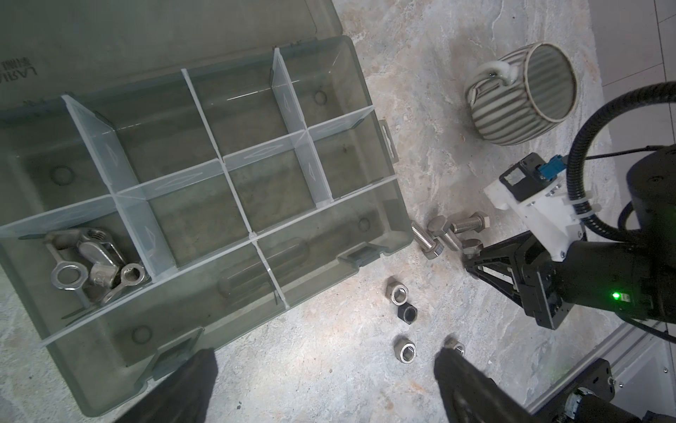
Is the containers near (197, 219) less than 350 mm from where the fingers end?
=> Yes
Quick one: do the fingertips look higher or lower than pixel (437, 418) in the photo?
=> Higher
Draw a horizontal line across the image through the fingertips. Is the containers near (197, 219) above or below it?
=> Above
